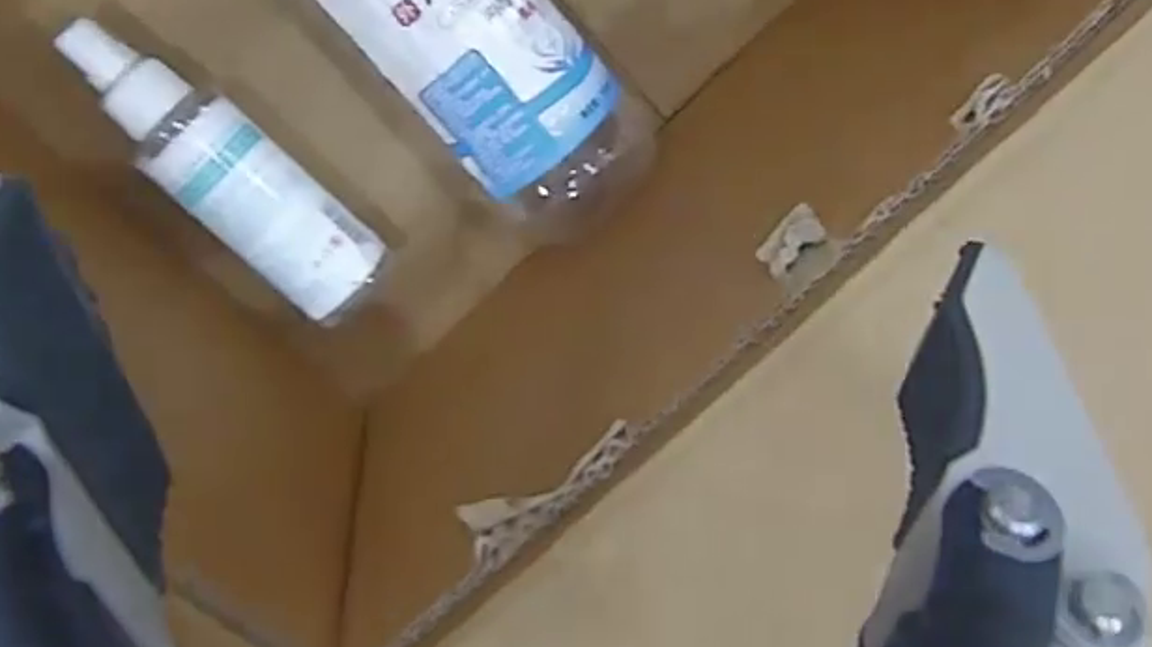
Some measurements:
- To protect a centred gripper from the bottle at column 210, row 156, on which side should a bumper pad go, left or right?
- Left
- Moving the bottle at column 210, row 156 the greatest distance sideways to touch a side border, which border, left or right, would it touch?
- Right
